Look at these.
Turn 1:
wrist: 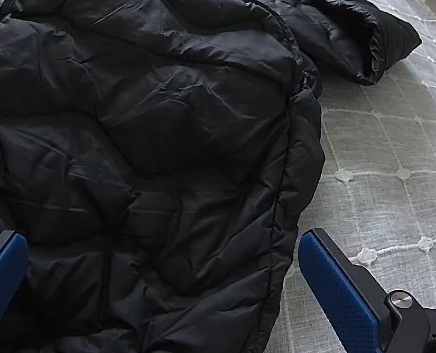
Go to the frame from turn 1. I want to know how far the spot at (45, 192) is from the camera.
The spot at (45, 192) is at a depth of 17.3 cm.
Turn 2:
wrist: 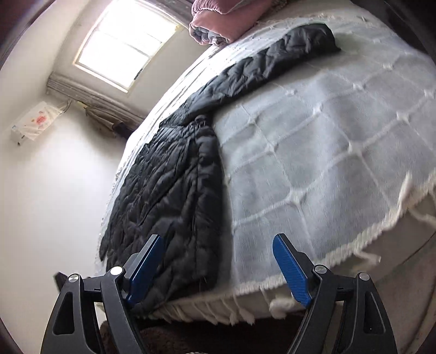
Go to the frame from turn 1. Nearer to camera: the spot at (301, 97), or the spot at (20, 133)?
Of the spot at (301, 97) and the spot at (20, 133), the one in front from the camera's view is the spot at (20, 133).
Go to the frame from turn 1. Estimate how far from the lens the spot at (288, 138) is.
The spot at (288, 138) has a depth from the camera of 21.6 cm.
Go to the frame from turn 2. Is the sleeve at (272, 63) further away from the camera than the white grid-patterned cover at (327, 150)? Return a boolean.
True
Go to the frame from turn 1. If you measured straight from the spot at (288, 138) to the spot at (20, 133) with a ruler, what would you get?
The spot at (20, 133) lies at a distance from the spot at (288, 138) of about 17.3 cm.
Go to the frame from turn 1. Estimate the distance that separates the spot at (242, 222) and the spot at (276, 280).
The estimated distance from the spot at (276, 280) to the spot at (242, 222) is 4.4 cm.
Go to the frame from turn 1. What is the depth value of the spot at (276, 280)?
The distance between the lens and the spot at (276, 280) is 19.6 cm.
